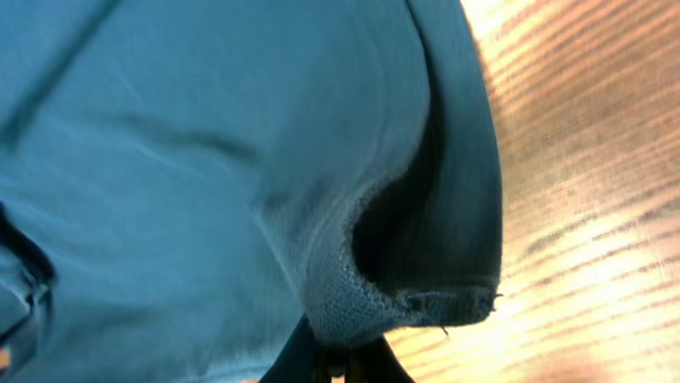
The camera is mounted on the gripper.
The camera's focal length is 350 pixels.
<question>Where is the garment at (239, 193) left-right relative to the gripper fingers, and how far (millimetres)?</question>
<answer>62 millimetres to the left</answer>
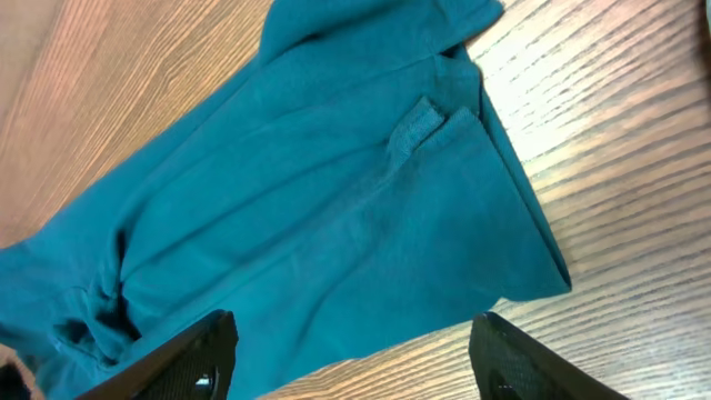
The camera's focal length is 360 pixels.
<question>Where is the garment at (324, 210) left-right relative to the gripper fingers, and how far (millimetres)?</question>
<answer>20 millimetres to the left</answer>
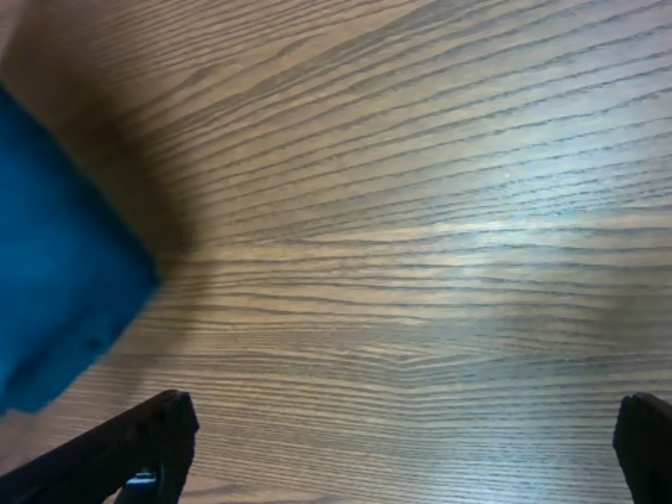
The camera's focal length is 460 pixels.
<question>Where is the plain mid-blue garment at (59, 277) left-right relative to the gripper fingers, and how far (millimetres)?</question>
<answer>185 millimetres to the left</answer>
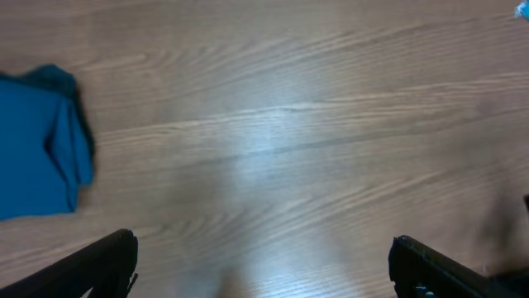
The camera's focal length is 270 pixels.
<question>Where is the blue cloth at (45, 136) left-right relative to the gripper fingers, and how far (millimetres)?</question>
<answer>271 millimetres to the left</answer>
